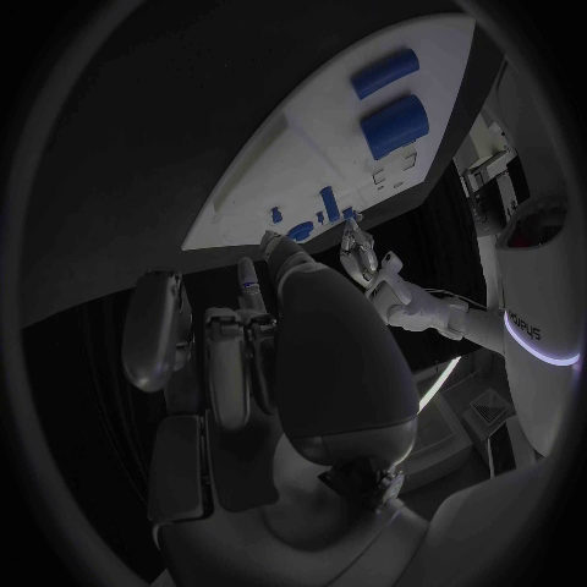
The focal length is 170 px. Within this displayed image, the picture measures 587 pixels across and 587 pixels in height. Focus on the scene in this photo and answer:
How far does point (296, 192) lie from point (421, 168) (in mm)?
267

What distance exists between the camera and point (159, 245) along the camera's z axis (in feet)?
0.642

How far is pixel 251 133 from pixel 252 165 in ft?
0.079

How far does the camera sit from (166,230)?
17.7 cm

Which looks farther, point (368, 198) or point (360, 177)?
point (368, 198)

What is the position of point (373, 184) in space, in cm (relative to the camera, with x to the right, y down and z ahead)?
(15.5, -16.0, 25.3)

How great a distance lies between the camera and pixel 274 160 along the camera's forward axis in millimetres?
126

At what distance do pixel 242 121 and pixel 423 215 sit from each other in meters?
1.533

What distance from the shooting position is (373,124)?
0.362 feet

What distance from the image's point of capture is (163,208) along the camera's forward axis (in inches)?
5.54

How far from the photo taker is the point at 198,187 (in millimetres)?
145

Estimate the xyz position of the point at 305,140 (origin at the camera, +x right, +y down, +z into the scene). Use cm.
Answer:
(1.4, -10.4, 11.6)

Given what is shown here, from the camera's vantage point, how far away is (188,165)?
114 millimetres

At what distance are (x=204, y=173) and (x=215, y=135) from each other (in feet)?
0.128

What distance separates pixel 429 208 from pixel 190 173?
1.595 metres

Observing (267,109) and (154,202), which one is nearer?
(267,109)

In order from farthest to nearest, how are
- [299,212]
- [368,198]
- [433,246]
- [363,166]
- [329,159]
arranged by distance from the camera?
[433,246]
[368,198]
[299,212]
[363,166]
[329,159]

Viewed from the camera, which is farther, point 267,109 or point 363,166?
point 363,166

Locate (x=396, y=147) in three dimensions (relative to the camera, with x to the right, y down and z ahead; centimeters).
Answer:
(10.3, -11.2, 11.4)

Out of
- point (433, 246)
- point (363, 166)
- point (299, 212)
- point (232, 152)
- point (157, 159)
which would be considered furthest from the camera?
point (433, 246)

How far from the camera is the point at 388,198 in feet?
1.226

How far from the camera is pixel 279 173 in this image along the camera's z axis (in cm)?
14.5

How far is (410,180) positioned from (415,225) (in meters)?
1.161
